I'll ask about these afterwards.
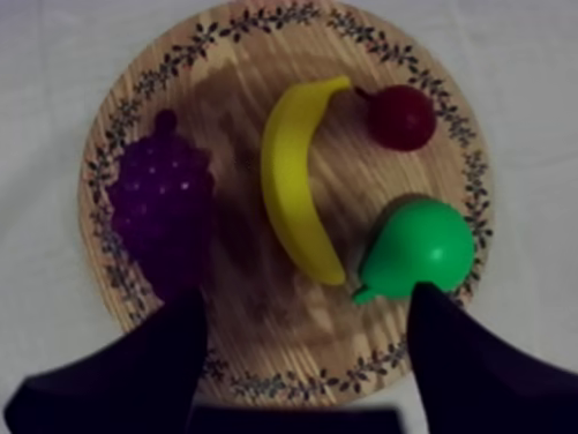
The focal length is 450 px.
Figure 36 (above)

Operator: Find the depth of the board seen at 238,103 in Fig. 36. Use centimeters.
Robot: Around 31.0 cm
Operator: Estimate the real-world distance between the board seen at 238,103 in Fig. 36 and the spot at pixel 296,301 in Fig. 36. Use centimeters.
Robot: Around 14.6 cm
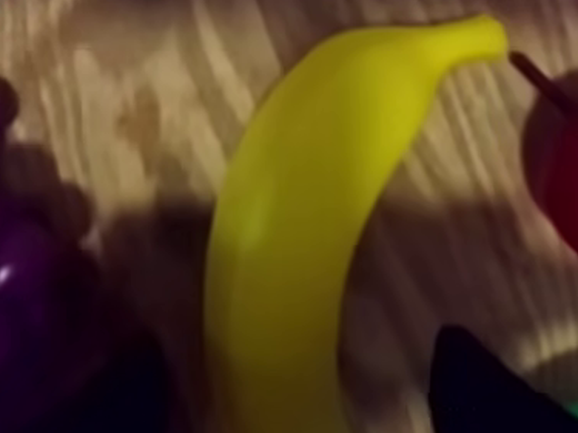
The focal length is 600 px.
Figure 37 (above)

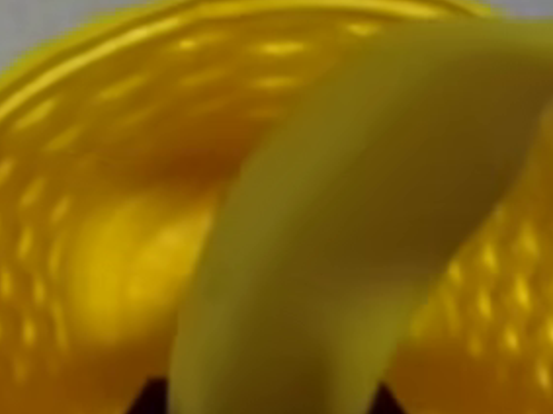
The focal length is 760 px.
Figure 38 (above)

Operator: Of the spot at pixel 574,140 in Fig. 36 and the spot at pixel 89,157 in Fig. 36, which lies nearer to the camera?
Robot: The spot at pixel 89,157 in Fig. 36
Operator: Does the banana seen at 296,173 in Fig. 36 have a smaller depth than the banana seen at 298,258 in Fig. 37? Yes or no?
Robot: No
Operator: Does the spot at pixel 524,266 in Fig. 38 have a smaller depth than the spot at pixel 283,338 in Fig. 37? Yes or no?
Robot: No
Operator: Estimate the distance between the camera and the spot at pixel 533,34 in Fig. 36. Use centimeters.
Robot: Around 34.6 cm
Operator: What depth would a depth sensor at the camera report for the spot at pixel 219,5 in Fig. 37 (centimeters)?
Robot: Around 14.2 cm
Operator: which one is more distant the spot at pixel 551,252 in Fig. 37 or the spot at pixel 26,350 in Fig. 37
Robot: The spot at pixel 551,252 in Fig. 37
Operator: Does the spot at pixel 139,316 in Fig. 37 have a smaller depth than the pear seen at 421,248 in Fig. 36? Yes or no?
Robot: Yes
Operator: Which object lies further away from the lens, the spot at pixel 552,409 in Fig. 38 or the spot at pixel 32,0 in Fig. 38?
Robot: The spot at pixel 32,0 in Fig. 38
